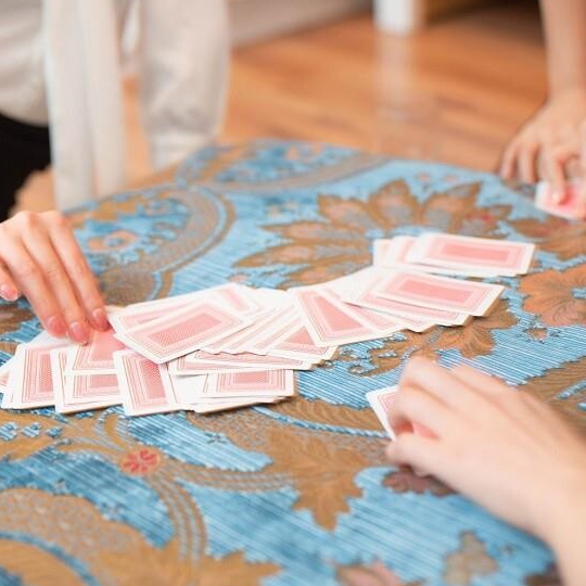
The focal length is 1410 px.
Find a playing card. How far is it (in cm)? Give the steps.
Position in the image: (179, 302)
Edge pixels: (109, 318), (254, 294)
Span in pixels = √((254 - 109)² + (318 - 294)²) = 147 px
Real span ≈ 9.8 cm
Depth = focal length · real span / span in pixels = 1410 · 9.8 / 147 = 94.0 cm
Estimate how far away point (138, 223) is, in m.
1.07
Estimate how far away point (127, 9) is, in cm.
133.7
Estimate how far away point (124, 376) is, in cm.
86.5
